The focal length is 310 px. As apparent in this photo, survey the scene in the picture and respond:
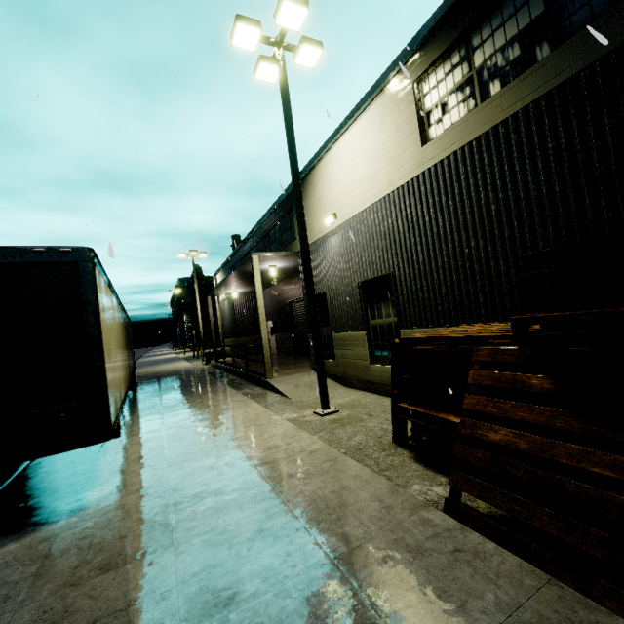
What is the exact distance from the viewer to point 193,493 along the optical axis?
430 centimetres

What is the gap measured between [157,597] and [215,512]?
45.6 inches

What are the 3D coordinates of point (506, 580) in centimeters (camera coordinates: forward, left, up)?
(236, -147, -203)

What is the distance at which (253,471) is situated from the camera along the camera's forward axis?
4.74 meters

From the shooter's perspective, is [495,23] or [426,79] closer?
[495,23]

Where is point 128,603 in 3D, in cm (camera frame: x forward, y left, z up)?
(261, 154, -243)

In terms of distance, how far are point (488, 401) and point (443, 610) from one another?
6.61 ft

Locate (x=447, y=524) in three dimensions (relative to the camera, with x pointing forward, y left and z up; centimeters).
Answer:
(306, -132, -208)

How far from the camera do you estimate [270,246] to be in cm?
1628

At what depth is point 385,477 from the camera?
14.9 ft

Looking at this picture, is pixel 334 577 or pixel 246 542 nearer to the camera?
pixel 334 577

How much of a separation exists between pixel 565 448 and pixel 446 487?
178 cm

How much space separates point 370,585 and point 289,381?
30.6 feet

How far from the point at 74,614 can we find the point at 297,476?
8.37ft

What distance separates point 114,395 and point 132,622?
152 inches

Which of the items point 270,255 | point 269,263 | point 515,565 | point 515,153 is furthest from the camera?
point 269,263

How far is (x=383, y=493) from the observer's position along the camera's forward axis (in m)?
3.71

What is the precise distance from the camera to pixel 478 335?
3955mm

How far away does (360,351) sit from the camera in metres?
9.79

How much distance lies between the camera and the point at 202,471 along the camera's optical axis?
498cm

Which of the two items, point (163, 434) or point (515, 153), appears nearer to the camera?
point (515, 153)

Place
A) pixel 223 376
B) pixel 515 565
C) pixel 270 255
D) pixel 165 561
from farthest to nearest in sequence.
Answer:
pixel 223 376, pixel 270 255, pixel 165 561, pixel 515 565

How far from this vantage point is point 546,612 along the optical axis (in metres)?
2.09
